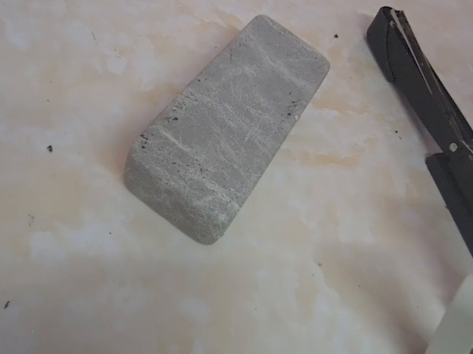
In this image, the depth of the grey speckled block near (222, 129) is roughly 9 inches.
